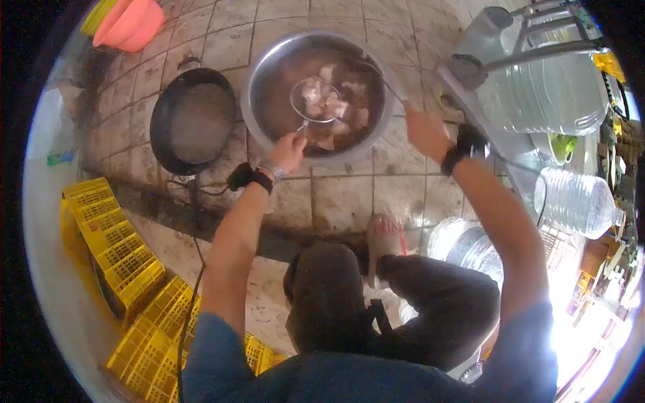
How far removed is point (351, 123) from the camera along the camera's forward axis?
22.61 inches

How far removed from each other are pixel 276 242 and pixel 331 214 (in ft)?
0.701

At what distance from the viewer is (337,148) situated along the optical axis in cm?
60.5

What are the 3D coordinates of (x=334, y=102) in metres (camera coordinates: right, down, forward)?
(-0.010, -0.261, 0.498)

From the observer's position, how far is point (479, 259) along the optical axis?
0.496 meters

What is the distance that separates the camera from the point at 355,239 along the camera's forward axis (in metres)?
0.717

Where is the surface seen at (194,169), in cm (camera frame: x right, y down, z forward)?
(-48.0, -11.1, 56.3)

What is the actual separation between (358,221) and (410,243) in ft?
0.779

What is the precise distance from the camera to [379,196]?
68.9cm

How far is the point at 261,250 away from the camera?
2.177ft

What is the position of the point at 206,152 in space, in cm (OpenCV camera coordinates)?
(-42.1, -15.8, 55.0)

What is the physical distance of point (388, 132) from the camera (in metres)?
0.656

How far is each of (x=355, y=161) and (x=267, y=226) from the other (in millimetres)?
360

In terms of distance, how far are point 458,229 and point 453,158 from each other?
56.2 centimetres

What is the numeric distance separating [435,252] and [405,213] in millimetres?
205

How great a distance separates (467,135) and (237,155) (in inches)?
24.25

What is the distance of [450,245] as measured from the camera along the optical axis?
0.713 metres

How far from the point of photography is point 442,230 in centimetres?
74.7
